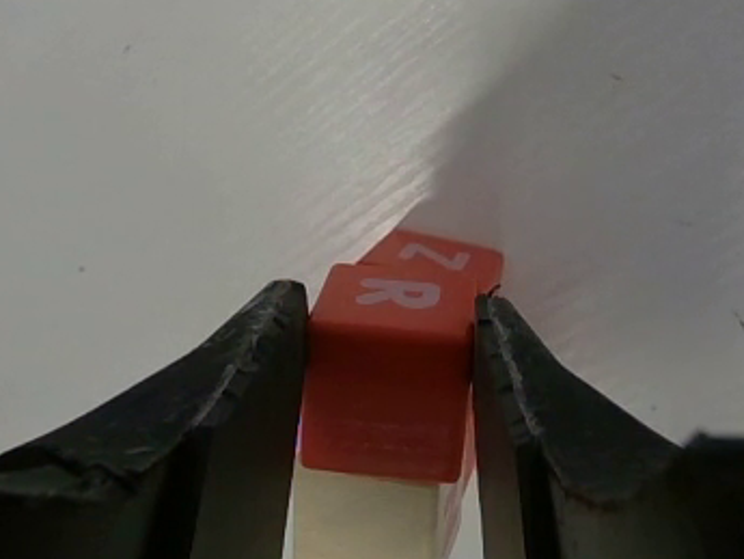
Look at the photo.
Q: Distance of the red-orange cube @ <387, 387> from the lens? A rough figure will do.
A: Roughly 6 in from the viewpoint.
